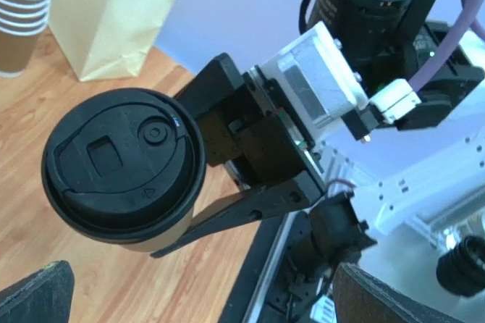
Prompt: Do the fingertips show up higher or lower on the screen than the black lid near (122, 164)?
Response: lower

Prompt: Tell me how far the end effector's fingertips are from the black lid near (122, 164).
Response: 11.1 cm

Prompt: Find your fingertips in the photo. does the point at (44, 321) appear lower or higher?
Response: lower

